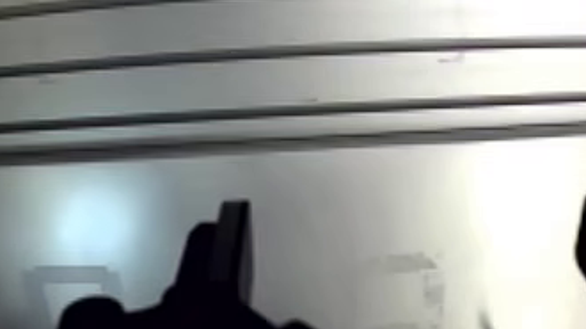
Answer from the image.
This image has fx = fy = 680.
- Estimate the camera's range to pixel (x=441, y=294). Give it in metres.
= 0.624
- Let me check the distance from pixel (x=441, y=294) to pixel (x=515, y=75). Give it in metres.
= 0.216
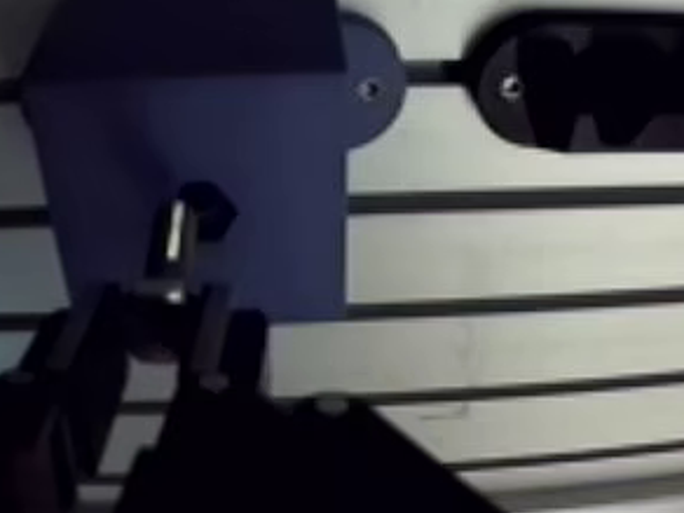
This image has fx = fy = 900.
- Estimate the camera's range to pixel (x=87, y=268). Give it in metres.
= 0.227
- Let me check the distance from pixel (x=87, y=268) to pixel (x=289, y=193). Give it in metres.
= 0.057
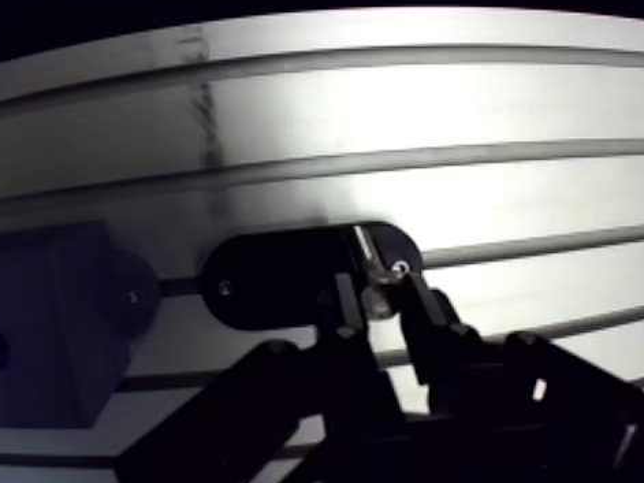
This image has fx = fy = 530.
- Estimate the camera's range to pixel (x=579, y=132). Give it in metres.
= 0.251
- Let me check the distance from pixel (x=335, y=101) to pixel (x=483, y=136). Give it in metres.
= 0.075
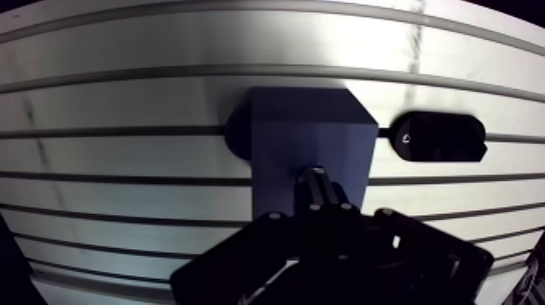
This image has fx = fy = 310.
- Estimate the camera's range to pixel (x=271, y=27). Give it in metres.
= 0.210
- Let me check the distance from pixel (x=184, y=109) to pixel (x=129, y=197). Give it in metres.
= 0.112
